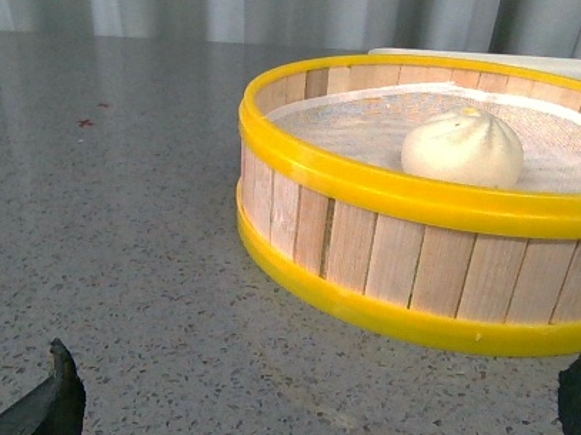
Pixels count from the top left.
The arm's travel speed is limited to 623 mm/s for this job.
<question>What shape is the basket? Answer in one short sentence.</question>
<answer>The basket is round with low, upright sides.</answer>
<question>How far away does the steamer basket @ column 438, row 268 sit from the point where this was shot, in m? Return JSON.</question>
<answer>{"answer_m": 0.209}</answer>
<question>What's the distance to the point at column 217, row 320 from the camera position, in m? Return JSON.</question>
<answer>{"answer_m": 0.231}</answer>
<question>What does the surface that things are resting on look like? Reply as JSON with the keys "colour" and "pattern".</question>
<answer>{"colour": "grey", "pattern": "speckled"}</answer>
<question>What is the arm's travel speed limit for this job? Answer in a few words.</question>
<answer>623 mm/s</answer>
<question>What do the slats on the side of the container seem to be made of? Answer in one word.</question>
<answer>Wood</answer>
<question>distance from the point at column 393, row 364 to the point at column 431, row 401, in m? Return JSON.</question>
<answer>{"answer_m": 0.022}</answer>
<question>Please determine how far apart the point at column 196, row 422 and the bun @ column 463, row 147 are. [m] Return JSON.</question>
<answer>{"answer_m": 0.176}</answer>
